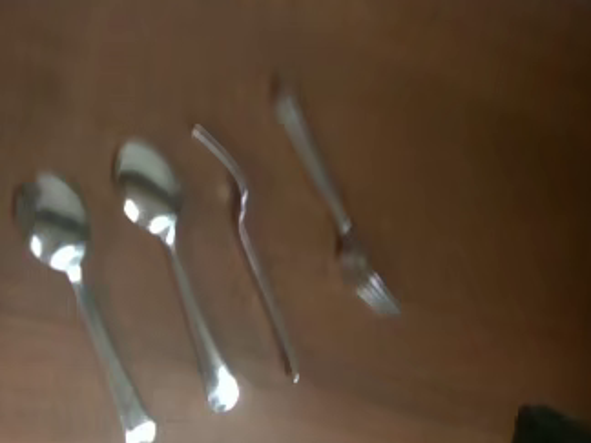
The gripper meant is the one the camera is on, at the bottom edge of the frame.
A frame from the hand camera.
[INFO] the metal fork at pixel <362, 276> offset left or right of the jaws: Right: 10 cm
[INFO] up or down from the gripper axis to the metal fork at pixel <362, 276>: Down
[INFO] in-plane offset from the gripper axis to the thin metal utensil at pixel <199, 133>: Left: 2 cm, down: 5 cm
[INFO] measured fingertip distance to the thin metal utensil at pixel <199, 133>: 34 cm
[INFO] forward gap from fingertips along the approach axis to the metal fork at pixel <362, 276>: 32 cm
